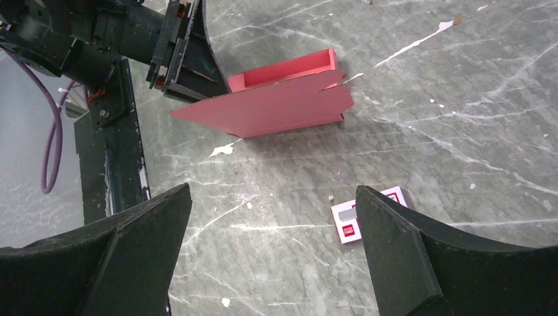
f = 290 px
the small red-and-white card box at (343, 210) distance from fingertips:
5.8 inches
